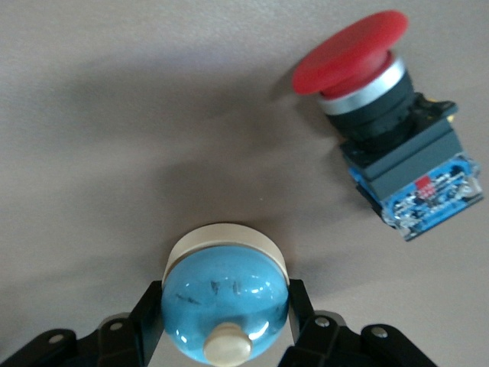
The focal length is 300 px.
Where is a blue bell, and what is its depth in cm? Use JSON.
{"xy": [225, 306], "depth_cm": 12.1}
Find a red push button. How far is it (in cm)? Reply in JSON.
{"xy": [382, 115], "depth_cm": 9.4}
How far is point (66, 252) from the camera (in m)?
0.146
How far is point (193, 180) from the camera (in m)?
0.132
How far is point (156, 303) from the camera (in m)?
0.138
